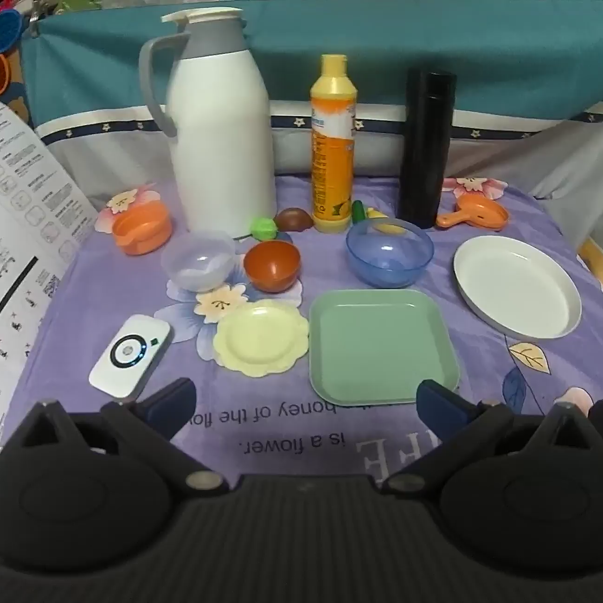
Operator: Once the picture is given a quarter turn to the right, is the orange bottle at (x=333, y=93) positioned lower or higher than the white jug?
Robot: Lower.
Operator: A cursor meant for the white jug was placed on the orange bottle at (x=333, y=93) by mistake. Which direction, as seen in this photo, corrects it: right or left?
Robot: Left.
